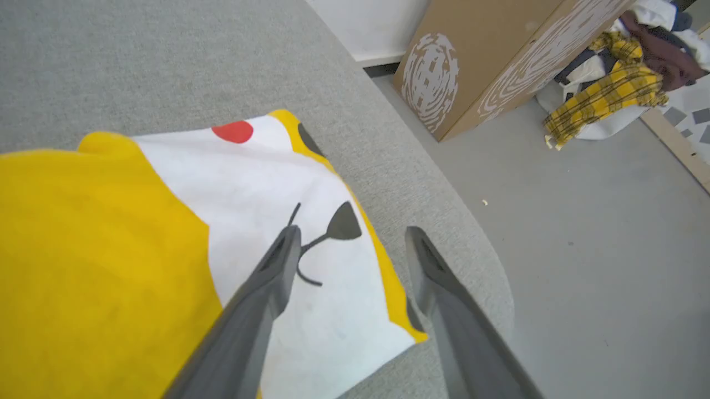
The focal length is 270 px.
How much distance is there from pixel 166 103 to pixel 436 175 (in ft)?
0.663

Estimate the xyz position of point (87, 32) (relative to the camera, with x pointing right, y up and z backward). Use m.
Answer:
(-0.177, 0.110, -0.171)

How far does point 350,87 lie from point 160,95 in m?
0.145

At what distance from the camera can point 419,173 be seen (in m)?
0.228

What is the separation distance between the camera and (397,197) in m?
0.208

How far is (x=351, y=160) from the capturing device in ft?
0.681

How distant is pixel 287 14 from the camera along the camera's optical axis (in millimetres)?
261

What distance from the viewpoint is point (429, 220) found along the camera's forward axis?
20.8cm

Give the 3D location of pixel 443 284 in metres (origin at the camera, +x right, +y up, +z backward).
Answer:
(0.026, -0.024, -0.078)

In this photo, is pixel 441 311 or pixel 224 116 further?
pixel 224 116

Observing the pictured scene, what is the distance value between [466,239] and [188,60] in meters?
0.243

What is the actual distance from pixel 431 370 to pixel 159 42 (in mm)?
278

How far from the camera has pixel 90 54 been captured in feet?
0.536

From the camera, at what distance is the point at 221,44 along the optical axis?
0.680 ft

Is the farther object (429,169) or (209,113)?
(429,169)

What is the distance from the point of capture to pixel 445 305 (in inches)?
2.86

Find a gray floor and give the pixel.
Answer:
(582,250)

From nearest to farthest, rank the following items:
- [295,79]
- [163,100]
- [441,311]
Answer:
[441,311]
[163,100]
[295,79]
